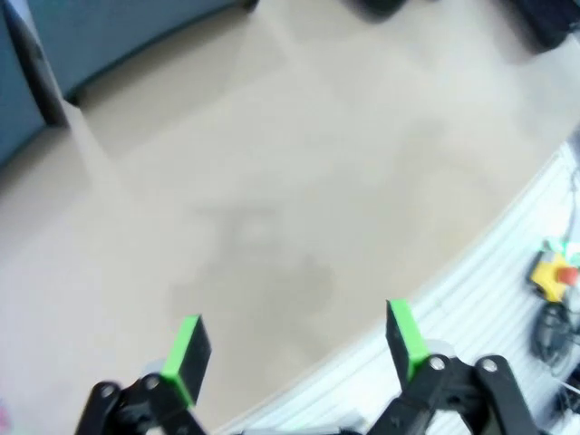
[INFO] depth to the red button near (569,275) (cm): 45.5
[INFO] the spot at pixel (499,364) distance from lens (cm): 8.5
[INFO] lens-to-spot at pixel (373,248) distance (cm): 34.5
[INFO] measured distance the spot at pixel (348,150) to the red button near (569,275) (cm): 50.8
